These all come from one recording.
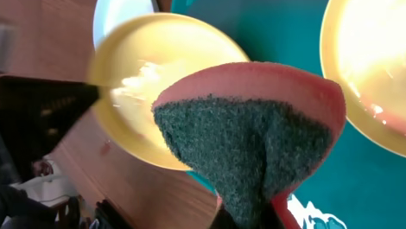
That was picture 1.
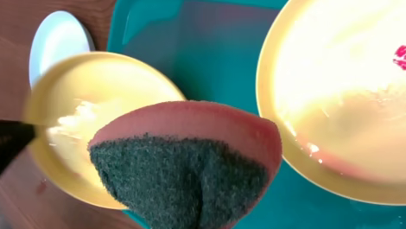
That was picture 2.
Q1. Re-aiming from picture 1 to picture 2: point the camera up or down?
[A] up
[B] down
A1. [A]

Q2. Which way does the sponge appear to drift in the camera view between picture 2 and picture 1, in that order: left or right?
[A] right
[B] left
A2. [A]

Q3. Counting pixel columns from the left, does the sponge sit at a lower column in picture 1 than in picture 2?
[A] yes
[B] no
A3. [B]

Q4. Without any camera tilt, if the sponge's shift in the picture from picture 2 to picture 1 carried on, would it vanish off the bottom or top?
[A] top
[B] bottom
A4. [A]

